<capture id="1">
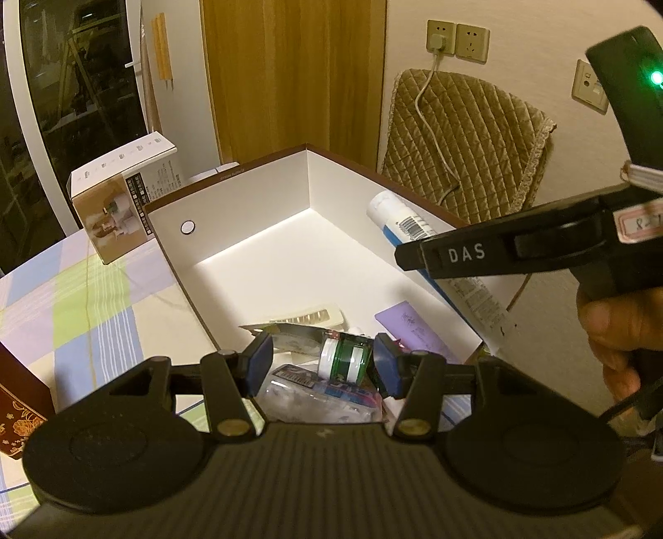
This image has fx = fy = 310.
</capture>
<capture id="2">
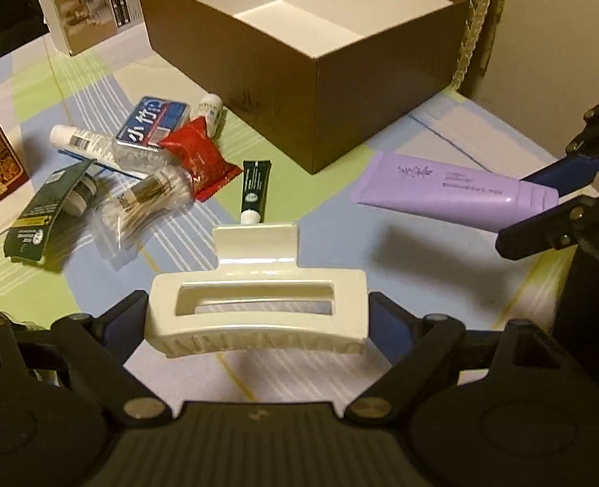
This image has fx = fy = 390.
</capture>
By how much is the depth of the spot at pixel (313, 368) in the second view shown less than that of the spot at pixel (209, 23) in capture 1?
177mm.
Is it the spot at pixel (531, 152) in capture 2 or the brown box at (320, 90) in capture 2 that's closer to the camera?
The brown box at (320, 90) in capture 2.
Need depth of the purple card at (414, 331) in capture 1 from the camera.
About 322mm.
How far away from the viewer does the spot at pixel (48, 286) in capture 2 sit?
About 278mm.
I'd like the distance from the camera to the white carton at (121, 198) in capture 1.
About 384mm.
